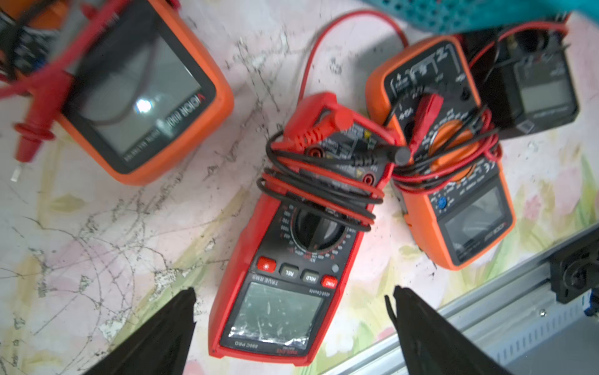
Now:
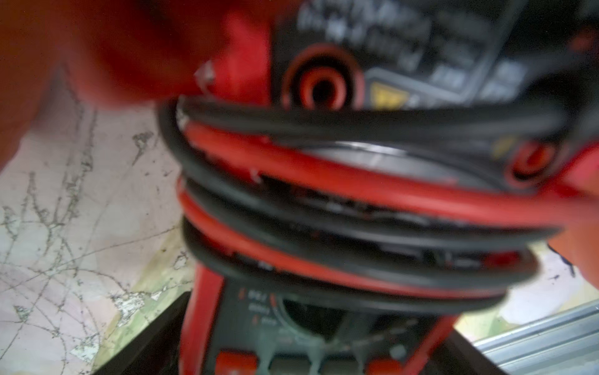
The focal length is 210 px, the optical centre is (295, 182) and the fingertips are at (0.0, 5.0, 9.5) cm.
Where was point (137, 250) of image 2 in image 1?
[186, 235]
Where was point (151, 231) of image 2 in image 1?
[198, 222]
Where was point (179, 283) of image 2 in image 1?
[204, 263]
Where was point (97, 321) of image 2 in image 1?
[135, 294]
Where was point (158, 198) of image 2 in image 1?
[210, 201]
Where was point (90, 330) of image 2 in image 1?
[126, 303]
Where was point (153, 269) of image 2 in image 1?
[191, 250]
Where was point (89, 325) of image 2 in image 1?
[128, 297]
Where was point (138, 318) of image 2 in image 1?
[166, 293]
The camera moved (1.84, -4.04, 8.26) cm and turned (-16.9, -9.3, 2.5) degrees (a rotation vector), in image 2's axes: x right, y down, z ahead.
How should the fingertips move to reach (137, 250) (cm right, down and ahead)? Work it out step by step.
Same point in image 1: (186, 235)
Lens distortion: small
With the camera's turn undone = (186, 235) rotated by (16.9, 9.3, -2.5) degrees = (230, 174)
Shift in x = 230 − 137 = 93 px
Pixels from centre = 230 − 295 = -65 px
Depth = (focal length × move right − pixels from centre × move ahead) / shift = (210 × 1.84 − (-65) × 8.26) / 93 = (386.4 − (-536.9)) / 93 = 923.3 / 93 = 9.9 cm
Right of the camera ≈ -7.4 cm
Down from the camera ≈ 3.0 cm
From the fingertips = (right, down, depth) − fingertips = (-7.4, 3.0, 9.9) − (0.0, 5.0, 9.5) = (-7.4, -2.0, 0.4) cm
Would the fingertips close on that exact spot? no
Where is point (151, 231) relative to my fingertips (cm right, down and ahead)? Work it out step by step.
Same point in image 1: (198, 222)
Lens distortion: small
With the camera's turn undone = (198, 222) rotated by (16.9, 9.3, -2.5) degrees = (238, 162)
Shift in x = 238 − 151 = 87 px
Pixels from centre = 238 − 295 = -57 px
Depth = (focal length × move right − pixels from centre × move ahead) / shift = (210 × 1.84 − (-57) × 8.26) / 87 = (386.4 − (-470.82)) / 87 = 857.22 / 87 = 9.9 cm
Right of the camera = (x − centre x) × depth / focal length = (151 − 295) × 9.9 / 210 = -6.8 cm
Down from the camera = (y − centre y) × depth / focal length = (231 − 182) × 9.9 / 210 = 2.3 cm
From the fingertips = (right, down, depth) − fingertips = (-6.8, 2.3, 9.9) − (0.0, 5.0, 9.5) = (-6.8, -2.7, 0.4) cm
Would the fingertips close on that exact spot? no
